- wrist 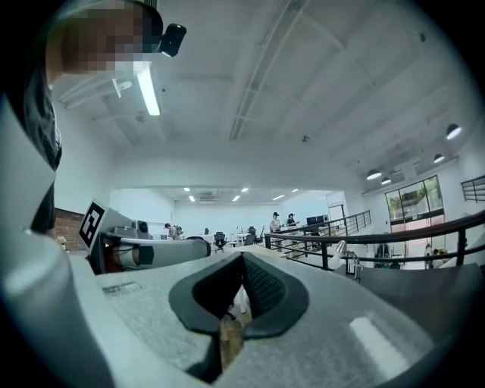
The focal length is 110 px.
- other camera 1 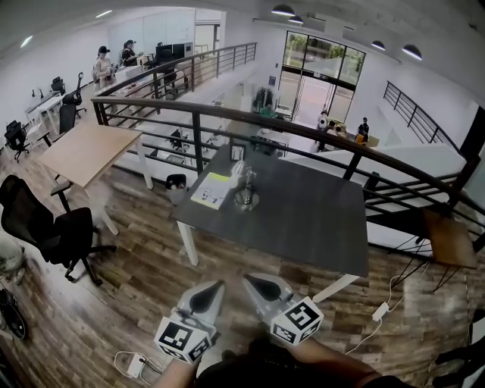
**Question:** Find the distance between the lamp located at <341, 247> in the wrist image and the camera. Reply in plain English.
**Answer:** About 0.38 m from the camera.

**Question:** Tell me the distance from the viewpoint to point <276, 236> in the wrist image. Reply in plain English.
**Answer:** About 2.07 m from the camera.

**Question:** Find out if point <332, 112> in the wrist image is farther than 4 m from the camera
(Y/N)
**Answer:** N

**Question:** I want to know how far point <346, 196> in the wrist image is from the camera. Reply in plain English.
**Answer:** Around 4.23 m.

